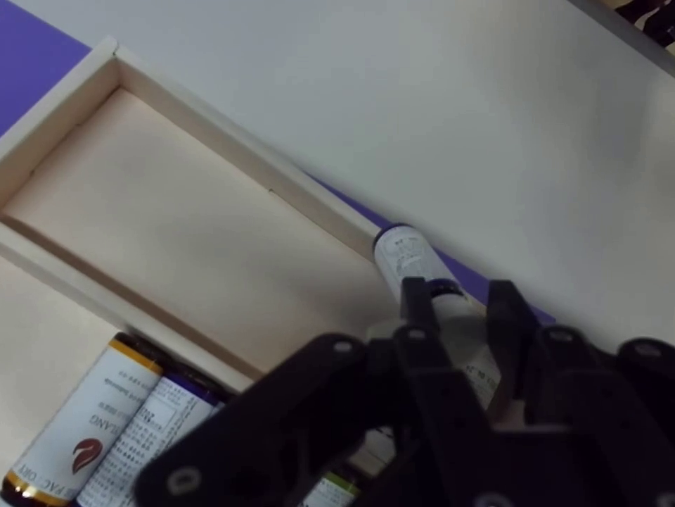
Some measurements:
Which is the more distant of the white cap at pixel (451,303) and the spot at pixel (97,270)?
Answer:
the spot at pixel (97,270)
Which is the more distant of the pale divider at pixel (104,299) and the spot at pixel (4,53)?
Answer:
the spot at pixel (4,53)
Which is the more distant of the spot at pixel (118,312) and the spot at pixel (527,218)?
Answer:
the spot at pixel (527,218)
